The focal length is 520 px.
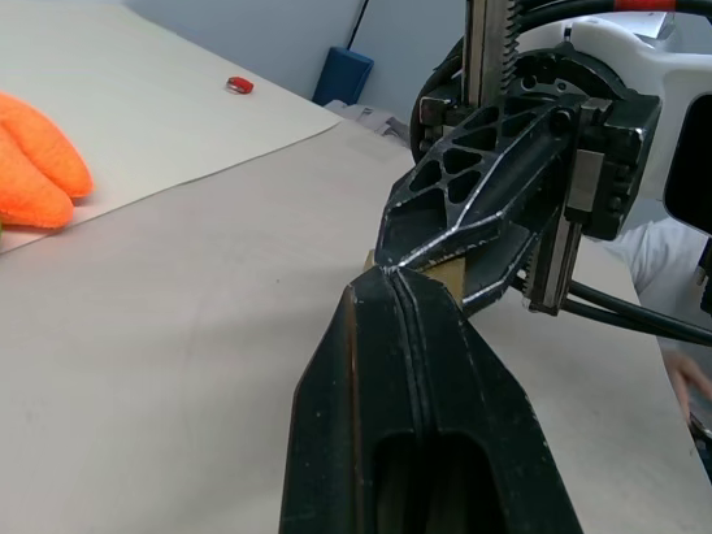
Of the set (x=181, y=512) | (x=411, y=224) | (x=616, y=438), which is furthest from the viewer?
(x=616, y=438)

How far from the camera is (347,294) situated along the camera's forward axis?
0.080 metres

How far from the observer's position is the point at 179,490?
0.179 meters

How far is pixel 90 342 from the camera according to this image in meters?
0.218

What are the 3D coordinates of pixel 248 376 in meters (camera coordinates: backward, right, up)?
(-0.235, -0.049, -0.050)

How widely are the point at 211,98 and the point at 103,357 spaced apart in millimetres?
396

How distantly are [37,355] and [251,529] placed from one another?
0.360 ft

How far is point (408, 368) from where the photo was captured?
0.216 ft

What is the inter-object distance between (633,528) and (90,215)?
0.325 metres

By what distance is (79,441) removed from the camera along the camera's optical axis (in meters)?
0.180

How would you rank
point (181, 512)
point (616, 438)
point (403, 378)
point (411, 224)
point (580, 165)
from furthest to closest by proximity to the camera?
1. point (616, 438)
2. point (181, 512)
3. point (580, 165)
4. point (411, 224)
5. point (403, 378)

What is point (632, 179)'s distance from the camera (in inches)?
5.28

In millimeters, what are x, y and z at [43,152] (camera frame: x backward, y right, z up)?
(-271, -169, 62)

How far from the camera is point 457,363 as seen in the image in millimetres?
68

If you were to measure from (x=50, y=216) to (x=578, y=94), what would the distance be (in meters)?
0.248

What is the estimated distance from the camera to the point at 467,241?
0.337 feet

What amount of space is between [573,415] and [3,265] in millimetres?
311

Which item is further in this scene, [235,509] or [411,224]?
[235,509]

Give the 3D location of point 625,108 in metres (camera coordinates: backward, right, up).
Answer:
(-0.136, 0.071, 0.042)

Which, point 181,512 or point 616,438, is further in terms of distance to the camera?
point 616,438

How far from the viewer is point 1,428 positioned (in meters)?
0.173

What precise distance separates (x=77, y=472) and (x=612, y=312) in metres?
0.202

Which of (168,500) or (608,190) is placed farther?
(168,500)
